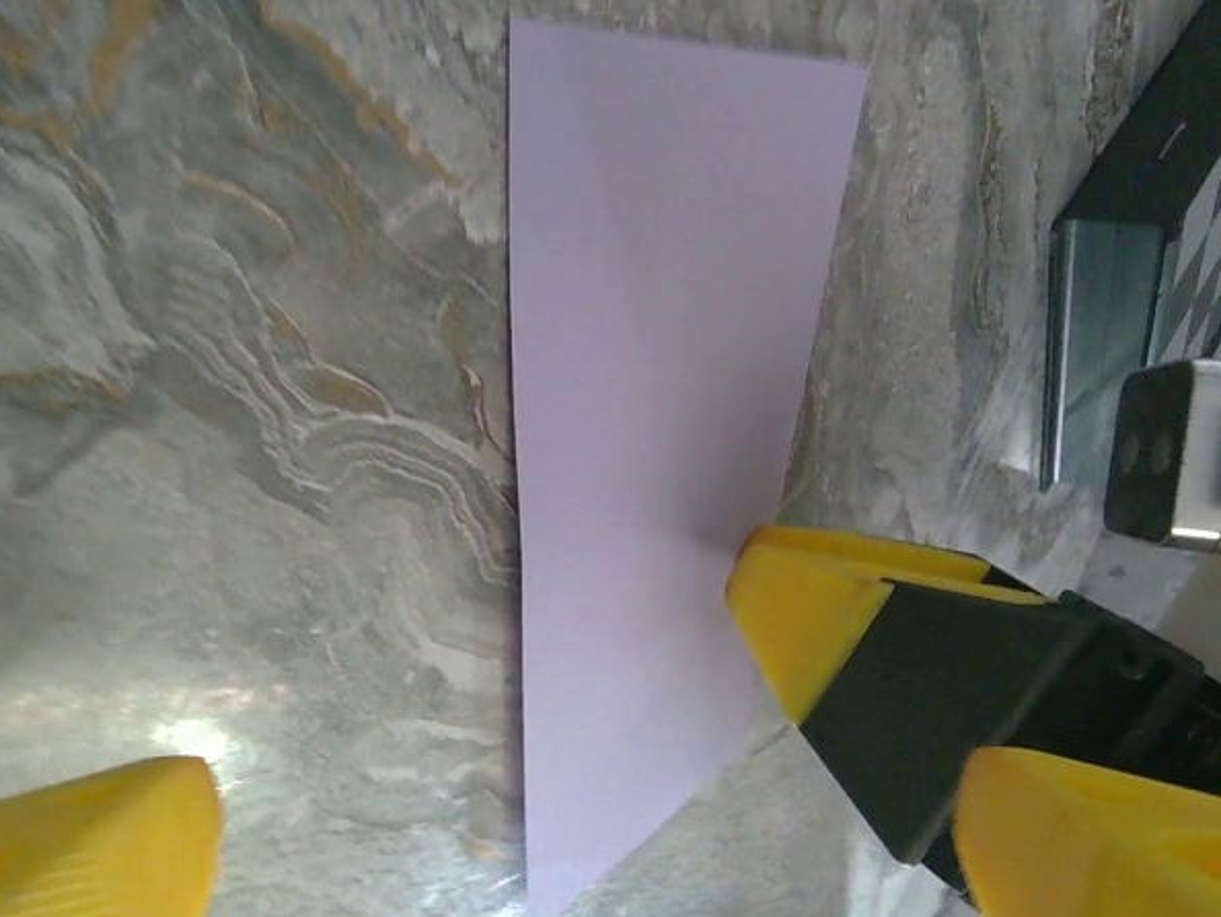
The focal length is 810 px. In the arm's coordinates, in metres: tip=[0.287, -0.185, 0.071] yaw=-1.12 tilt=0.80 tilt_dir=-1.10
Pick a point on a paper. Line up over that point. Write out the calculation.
Paper: pixel (679, 169)
Going straight down, the gripper lands at: (323, 606)
Offset right in the picture ≈ 0.085 m
Offset up in the picture ≈ 0.062 m
Picture right, in the arm's axes = (cos(yaw), sin(yaw)) = (cos(-1.12), sin(-1.12)) = (0.436, -0.900)
Picture up, in the arm's axes = (-sin(yaw), cos(yaw)) = (0.900, 0.436)
Move = offset right × picture right + offset up × picture up = 0.085 × (0.436, -0.900) + 0.062 × (0.900, 0.436) = (0.093, -0.049) m
Target = tip + move = (0.287, -0.185) + (0.093, -0.049) = (0.380, -0.234) m
Length of the move = √(0.093² + (-0.049)²) = 0.105 m
Lined up already (within 0.02 m)? 0.105 ≥ 0.02, so no
